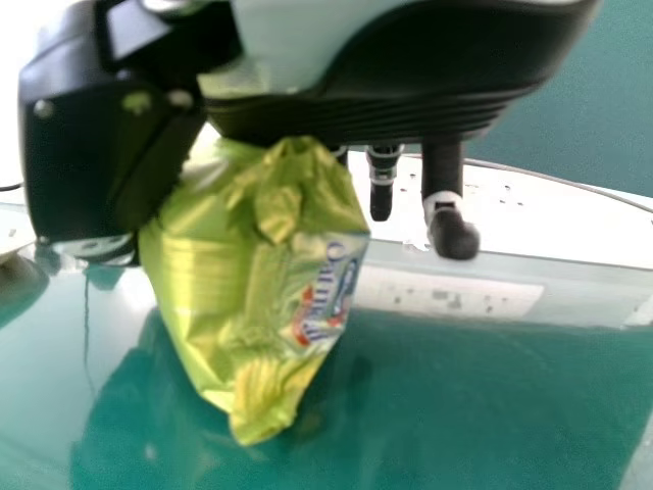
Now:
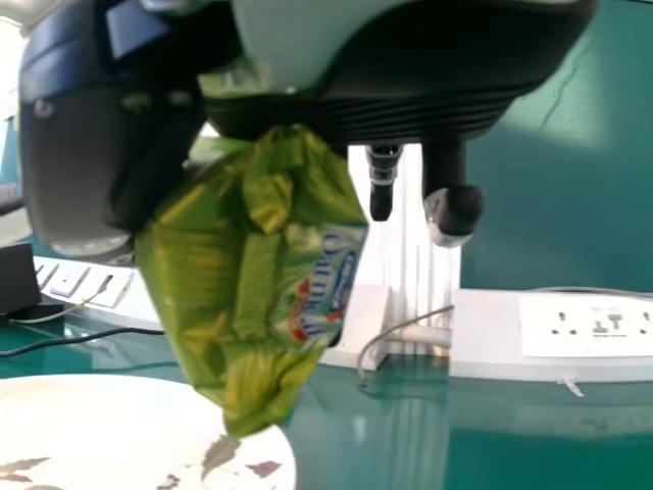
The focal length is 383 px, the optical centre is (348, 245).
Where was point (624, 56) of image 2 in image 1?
out of view
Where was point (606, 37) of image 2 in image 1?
out of view
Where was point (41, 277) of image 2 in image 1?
out of view
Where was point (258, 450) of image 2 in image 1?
[25, 237]
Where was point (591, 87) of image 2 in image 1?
out of view
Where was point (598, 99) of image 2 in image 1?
out of view
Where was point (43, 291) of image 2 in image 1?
out of view
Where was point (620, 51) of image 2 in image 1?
out of view
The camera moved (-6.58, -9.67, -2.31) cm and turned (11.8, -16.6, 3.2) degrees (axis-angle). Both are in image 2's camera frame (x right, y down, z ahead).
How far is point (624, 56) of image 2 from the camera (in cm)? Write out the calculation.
Match in image 1: out of view, so can't triangulate
Estimated depth ≈ 47.4 cm
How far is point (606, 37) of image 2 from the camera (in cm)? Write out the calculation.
Match in image 1: out of view, so can't triangulate
Estimated depth ≈ 48.6 cm
